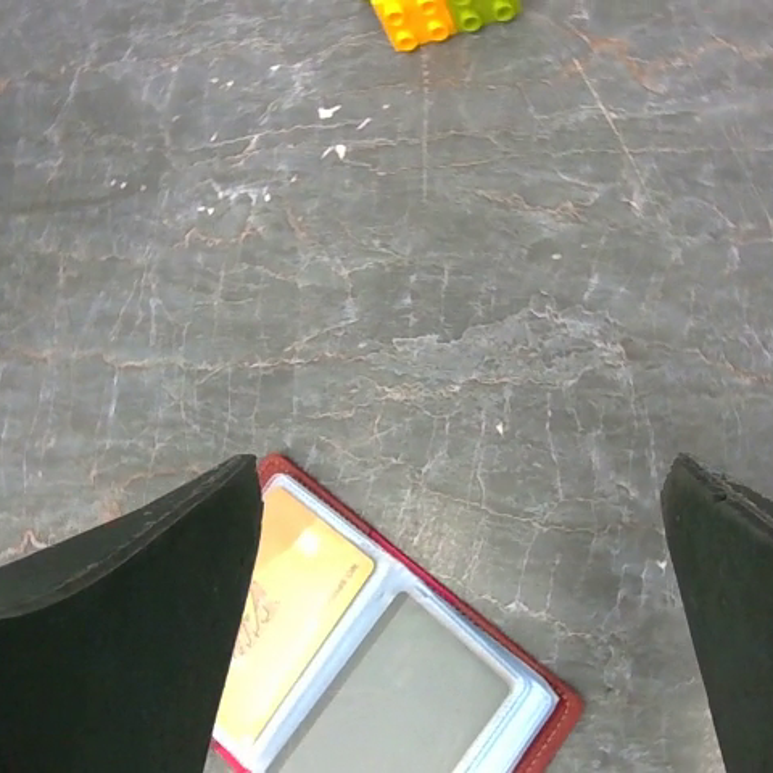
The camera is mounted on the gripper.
Please estimate how far the tan-orange card seen at <313, 570> lies ahead of the gripper tips along its pointing axis.
0.034 meters
What direction, left or right, puts the gripper in line with the tan-orange card seen at <313, 570>?
left
